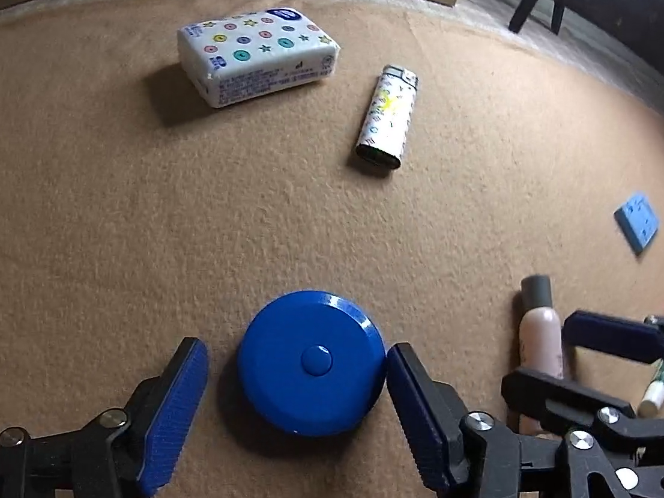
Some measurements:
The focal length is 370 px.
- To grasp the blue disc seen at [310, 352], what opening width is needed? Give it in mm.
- 46 millimetres, roughly.
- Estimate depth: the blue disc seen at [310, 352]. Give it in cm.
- It's roughly 11.0 centimetres from the lens.
